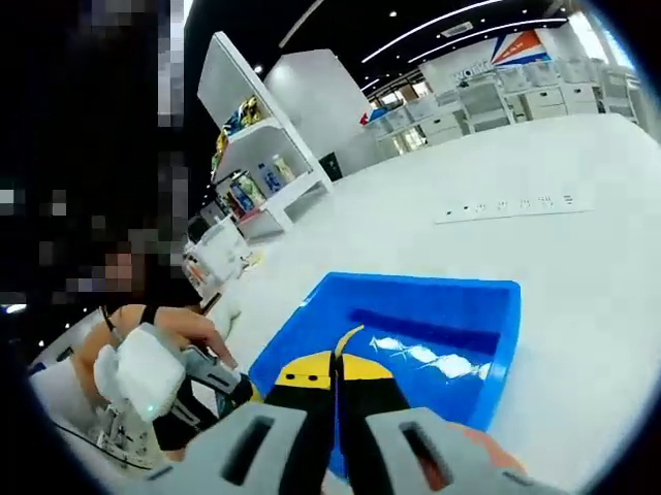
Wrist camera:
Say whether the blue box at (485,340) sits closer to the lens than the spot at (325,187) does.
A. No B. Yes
B. Yes
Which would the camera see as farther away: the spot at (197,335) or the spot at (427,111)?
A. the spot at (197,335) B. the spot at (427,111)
B. the spot at (427,111)
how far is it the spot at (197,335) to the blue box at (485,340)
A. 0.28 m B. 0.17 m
A. 0.28 m
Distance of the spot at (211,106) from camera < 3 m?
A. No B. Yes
B. Yes
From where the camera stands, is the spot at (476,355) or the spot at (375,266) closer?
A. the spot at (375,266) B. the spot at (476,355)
B. the spot at (476,355)
